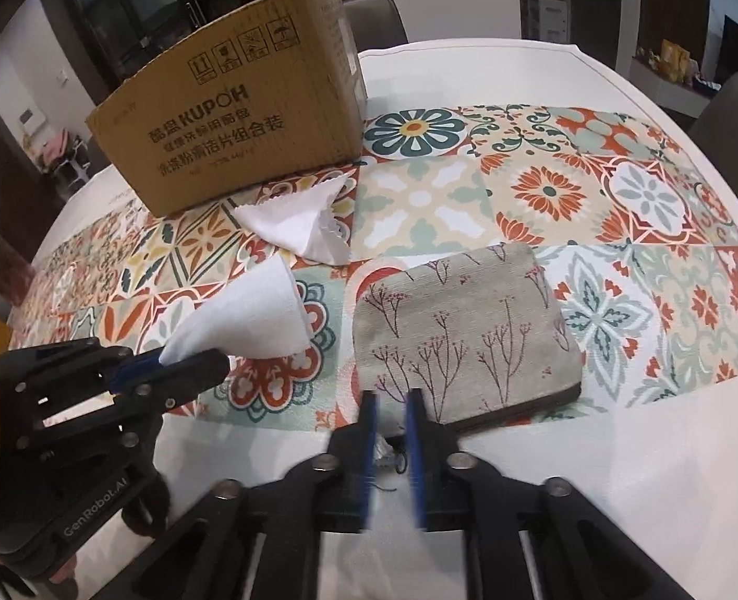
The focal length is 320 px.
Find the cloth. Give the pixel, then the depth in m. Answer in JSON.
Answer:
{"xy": [250, 316], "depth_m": 0.133}

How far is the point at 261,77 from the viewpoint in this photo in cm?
17.4

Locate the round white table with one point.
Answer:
(645, 477)

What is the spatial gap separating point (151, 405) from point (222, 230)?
0.598 ft

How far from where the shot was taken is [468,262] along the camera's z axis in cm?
13.9

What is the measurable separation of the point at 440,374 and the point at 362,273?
79 mm

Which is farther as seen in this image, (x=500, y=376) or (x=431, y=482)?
(x=500, y=376)

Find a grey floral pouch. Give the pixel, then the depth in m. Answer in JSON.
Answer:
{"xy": [468, 332], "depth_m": 0.133}

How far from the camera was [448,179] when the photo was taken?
8.34 inches

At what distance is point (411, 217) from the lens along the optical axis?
200 mm

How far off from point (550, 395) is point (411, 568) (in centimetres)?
9.8

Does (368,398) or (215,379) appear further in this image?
(215,379)

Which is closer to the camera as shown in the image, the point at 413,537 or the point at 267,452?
the point at 413,537

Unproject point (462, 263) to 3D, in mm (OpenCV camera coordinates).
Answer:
(42, -16, 139)

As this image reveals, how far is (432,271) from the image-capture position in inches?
5.51

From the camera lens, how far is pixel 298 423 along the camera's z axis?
0.491 ft

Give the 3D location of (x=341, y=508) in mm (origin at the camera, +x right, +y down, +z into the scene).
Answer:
(-8, 50, 66)

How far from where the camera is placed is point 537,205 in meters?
0.183

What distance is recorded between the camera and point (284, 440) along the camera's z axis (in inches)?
5.78

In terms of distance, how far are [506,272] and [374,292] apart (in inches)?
2.36
